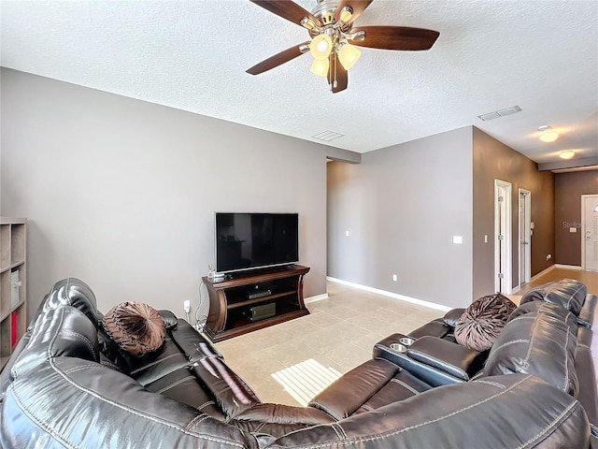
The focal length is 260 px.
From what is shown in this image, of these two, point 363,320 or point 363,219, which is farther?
point 363,219

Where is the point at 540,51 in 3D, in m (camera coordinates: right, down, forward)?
(1.91, -1.36, 2.02)

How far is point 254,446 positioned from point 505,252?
5736 millimetres

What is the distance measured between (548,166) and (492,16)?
6334 millimetres

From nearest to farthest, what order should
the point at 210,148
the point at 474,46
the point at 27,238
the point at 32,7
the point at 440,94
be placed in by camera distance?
the point at 32,7 < the point at 474,46 < the point at 27,238 < the point at 440,94 < the point at 210,148

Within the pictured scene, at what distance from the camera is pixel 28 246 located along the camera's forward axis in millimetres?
2340

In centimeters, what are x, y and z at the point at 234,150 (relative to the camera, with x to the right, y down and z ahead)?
(-90, -103, 354)

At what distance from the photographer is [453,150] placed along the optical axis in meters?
3.86

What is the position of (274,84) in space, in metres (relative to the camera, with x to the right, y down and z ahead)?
(-0.25, -1.38, 2.54)

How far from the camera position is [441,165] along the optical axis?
402 cm

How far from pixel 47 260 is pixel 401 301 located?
4.72 m

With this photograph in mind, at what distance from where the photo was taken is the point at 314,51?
1.54 meters

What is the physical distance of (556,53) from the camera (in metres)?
2.05

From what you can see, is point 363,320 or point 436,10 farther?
point 363,320

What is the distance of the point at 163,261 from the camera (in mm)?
3021

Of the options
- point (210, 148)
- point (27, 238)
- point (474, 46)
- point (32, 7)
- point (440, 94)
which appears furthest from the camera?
point (210, 148)

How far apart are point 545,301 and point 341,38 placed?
1.96m

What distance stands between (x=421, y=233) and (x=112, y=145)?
4.46m

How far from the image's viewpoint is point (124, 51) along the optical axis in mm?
2045

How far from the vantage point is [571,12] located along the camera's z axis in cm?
164

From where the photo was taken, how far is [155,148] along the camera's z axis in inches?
117

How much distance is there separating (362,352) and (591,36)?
3.18 meters

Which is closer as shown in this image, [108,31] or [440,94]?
[108,31]
